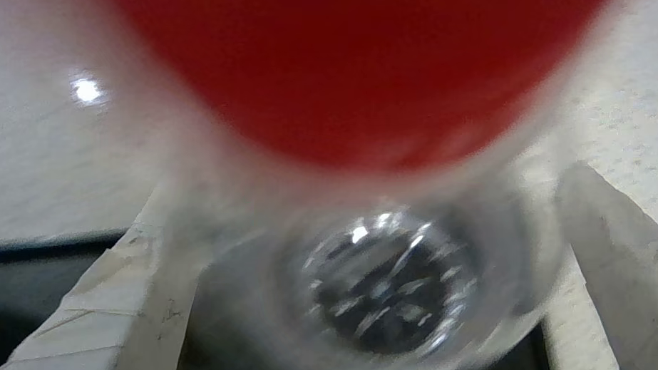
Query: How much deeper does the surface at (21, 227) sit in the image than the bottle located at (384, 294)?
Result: 5.6 centimetres
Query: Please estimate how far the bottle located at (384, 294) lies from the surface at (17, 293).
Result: 16.0 centimetres
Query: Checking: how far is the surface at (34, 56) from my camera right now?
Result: 24.4 centimetres
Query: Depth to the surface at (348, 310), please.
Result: 15.8 centimetres
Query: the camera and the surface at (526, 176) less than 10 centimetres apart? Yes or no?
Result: no
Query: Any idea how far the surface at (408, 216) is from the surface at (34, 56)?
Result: 21.0 centimetres
